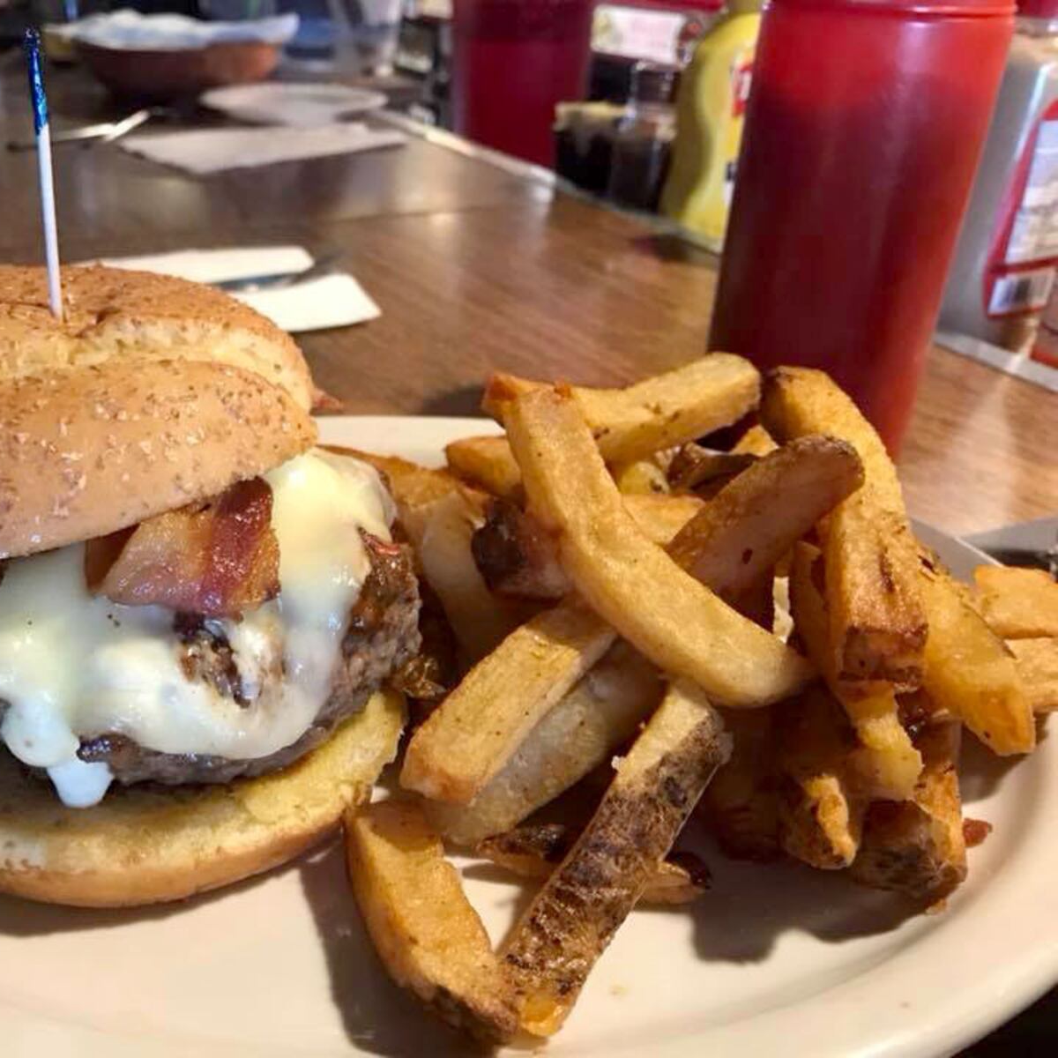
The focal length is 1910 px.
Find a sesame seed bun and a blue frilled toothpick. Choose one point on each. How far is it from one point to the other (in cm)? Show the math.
Sesame seed bun: at (13, 415), depth ≈ 35.9 cm
Blue frilled toothpick: at (44, 169), depth ≈ 38.4 cm
Offset across the image ≈ 5.1 cm
Depth offset = 38.4 - 35.9 = 2.5 cm
Distance = √(offset across the image² + depth offset²) = √(5.1² + 2.5²) = 5.7 cm
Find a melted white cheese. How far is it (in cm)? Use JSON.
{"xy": [127, 646], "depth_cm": 36.8}
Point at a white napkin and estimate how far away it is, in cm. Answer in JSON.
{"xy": [253, 263], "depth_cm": 74.7}
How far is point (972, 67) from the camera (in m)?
0.485
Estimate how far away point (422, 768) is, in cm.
36.0
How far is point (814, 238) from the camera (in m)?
0.515
